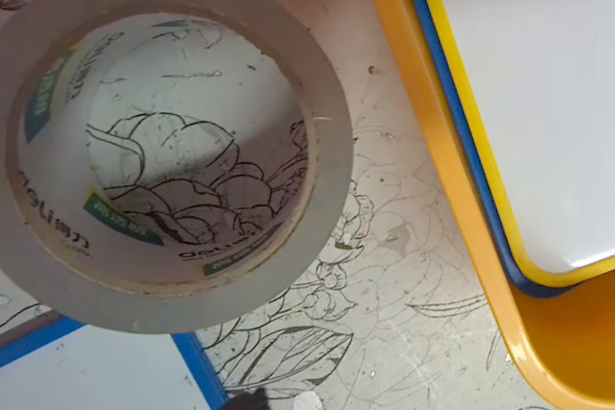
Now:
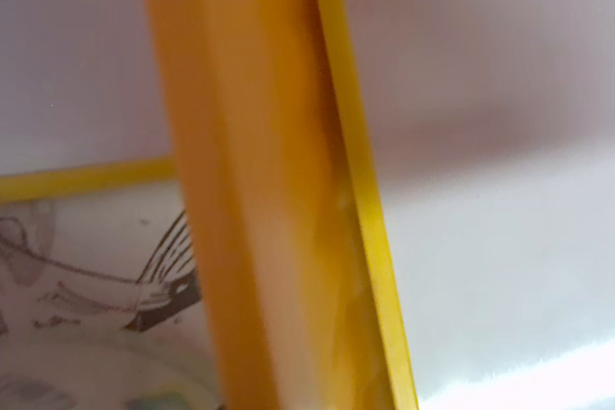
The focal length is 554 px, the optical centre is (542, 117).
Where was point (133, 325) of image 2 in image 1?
out of view
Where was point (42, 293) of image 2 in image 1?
out of view
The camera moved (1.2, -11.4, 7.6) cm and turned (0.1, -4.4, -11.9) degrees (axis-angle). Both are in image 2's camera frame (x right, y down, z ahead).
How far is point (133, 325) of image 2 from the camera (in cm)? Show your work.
Match in image 1: out of view, so can't triangulate
Estimated depth ~ 13.7 cm
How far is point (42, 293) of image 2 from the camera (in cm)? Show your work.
Match in image 1: out of view, so can't triangulate
Estimated depth ~ 13.1 cm
